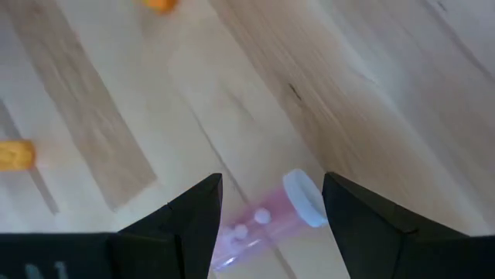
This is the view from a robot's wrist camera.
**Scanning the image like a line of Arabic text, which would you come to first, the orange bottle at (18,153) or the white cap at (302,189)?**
the white cap

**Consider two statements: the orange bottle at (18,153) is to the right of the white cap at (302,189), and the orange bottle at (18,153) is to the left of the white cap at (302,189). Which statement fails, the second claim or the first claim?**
the first claim

